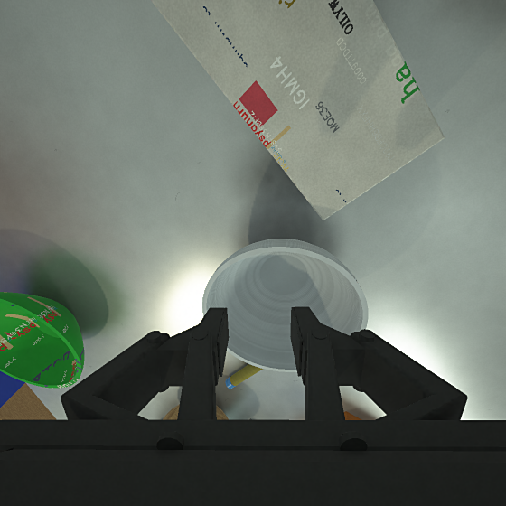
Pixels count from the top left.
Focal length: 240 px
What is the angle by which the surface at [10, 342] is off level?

48 deg

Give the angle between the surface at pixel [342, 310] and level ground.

63 deg

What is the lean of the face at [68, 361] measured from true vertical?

42 deg

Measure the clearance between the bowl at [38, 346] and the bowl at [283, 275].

14 cm

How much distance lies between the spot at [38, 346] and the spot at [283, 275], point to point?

28 cm

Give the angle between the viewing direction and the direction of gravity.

30 deg

